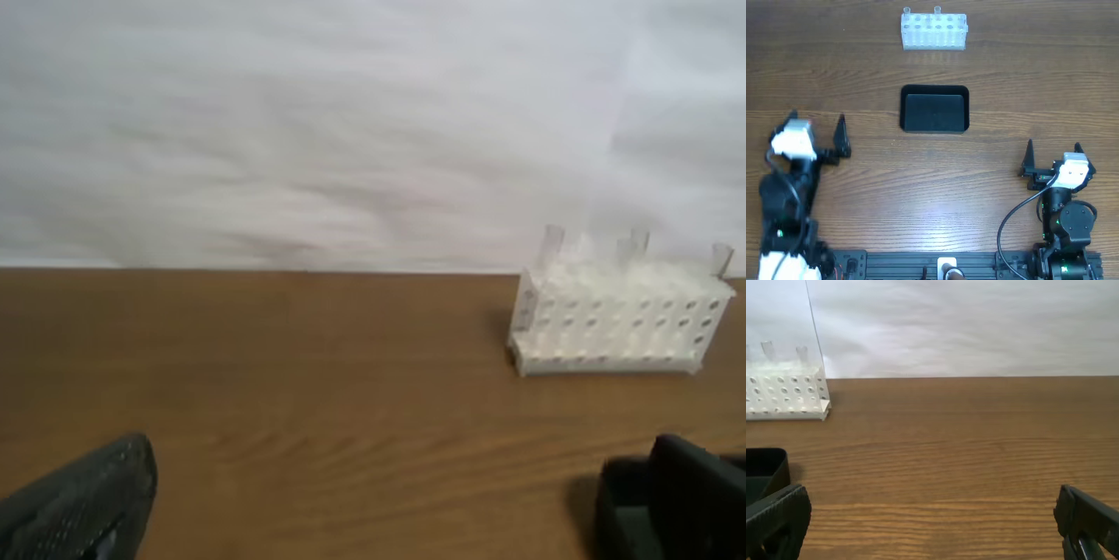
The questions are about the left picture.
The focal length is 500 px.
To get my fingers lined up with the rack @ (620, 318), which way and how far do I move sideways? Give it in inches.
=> right 7.4 in
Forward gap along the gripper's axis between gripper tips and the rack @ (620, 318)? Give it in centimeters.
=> 31.8 cm
